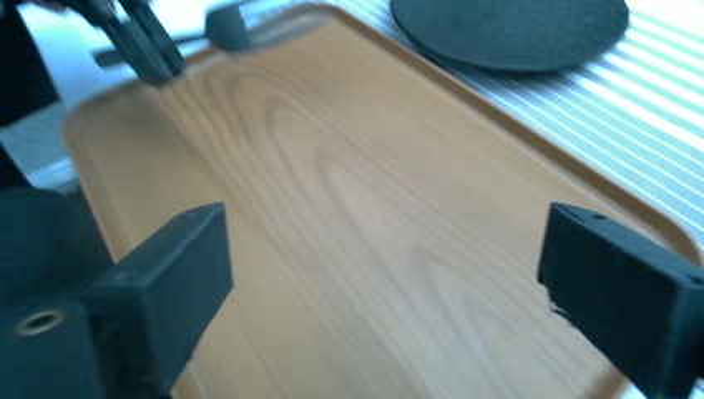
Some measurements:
How far away does pixel x=276, y=283 sit from the point where this was shot? Answer: 8.2 inches.
What's the distance from my viewpoint to pixel x=314, y=374? Answer: 7.1 inches.
From the camera, how far is pixel x=628, y=68? Answer: 11.8 inches.
Now determine: pixel x=615, y=278 or pixel x=381, y=263, which is farther from the camera? Answer: Pixel x=381, y=263.
distance from pixel x=615, y=278 to pixel x=628, y=68? Answer: 12.6 inches.
How far apart, point to point, are pixel x=596, y=108 and pixel x=314, y=374? Answer: 10.9 inches.
Give the depth of pixel x=596, y=108 relative to the camera. Answer: 10.9 inches.
What's the depth to pixel x=231, y=183? Answer: 9.8 inches.
